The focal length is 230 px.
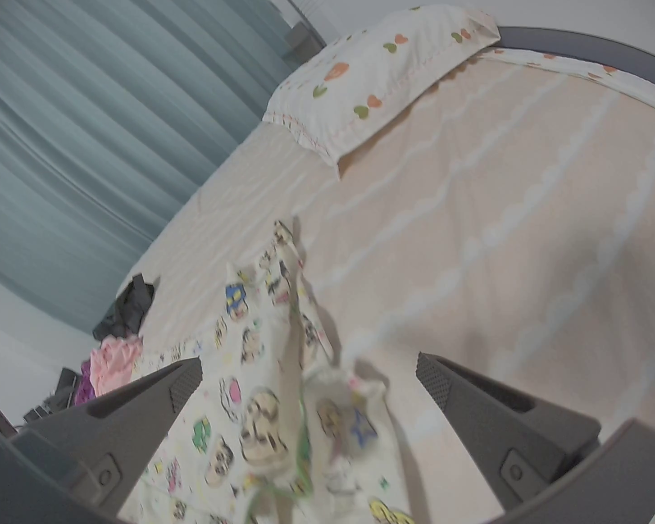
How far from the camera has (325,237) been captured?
0.270m

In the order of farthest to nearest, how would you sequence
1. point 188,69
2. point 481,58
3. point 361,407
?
1. point 188,69
2. point 481,58
3. point 361,407

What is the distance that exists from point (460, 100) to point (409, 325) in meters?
0.301

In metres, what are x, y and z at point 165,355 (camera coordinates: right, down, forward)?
(-0.289, 0.176, 0.349)

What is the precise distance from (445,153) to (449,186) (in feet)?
0.168

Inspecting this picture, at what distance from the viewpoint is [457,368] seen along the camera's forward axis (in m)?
0.072

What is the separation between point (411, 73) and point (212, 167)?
52.79 inches

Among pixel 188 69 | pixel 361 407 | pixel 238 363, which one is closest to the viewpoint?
pixel 361 407

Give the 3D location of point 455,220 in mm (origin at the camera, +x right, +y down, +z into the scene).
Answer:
(111, -34, 187)

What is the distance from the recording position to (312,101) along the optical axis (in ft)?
1.077

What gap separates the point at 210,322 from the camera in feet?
1.055

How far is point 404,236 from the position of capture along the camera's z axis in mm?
211

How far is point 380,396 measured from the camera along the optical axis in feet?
0.447

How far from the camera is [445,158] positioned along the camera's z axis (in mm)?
224

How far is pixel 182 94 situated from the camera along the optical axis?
0.945 metres

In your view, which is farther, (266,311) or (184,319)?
(184,319)

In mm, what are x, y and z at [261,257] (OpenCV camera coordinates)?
(-94, -6, 327)

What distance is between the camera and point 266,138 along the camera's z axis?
697mm

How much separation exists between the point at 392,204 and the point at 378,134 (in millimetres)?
150

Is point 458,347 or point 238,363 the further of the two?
point 238,363

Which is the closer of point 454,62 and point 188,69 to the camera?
point 454,62

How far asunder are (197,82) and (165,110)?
0.812ft

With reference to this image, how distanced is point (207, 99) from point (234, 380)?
4.675 feet
